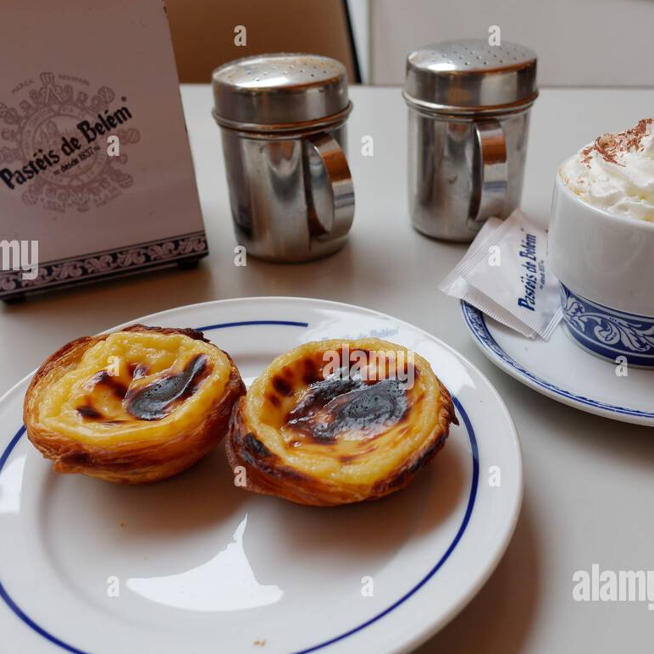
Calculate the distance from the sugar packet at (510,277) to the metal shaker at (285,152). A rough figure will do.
12 centimetres or so.
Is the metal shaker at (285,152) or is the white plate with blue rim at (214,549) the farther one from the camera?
The metal shaker lies farther out.
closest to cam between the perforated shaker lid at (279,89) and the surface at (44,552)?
I'd say the surface at (44,552).
